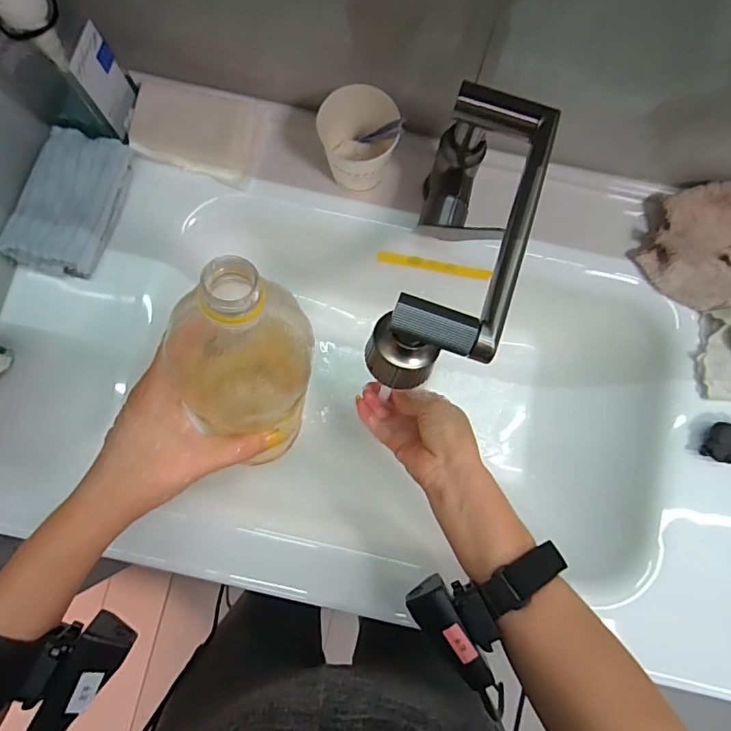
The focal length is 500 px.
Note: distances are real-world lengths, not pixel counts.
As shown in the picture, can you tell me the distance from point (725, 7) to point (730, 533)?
0.559m

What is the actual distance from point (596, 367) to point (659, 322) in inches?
3.00

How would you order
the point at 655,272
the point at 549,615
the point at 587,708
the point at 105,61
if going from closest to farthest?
the point at 587,708 < the point at 549,615 < the point at 105,61 < the point at 655,272

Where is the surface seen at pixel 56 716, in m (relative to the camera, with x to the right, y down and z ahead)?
(-0.177, 0.201, 0.284)

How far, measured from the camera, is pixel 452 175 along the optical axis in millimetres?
444

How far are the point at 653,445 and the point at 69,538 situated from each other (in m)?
0.499

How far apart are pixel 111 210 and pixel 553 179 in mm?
459

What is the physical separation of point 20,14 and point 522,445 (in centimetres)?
60.9

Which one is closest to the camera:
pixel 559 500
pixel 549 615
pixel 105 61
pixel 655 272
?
pixel 549 615

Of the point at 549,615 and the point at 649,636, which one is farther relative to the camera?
the point at 649,636

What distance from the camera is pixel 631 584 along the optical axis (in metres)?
0.462

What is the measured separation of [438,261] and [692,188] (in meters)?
0.251

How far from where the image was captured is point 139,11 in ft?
1.659

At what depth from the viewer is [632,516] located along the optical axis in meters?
0.486

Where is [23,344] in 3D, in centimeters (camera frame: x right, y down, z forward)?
(-32.6, -2.0, 47.4)

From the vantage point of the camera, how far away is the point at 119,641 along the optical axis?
0.297m

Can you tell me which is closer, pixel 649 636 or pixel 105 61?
pixel 105 61

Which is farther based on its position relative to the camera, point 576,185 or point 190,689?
point 576,185

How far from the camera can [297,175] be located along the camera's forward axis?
0.519 meters

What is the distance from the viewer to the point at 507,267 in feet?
1.090

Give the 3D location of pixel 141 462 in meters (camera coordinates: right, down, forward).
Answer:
(-0.134, 0.058, 0.296)

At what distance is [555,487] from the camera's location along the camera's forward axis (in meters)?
0.549

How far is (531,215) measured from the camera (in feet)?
1.123
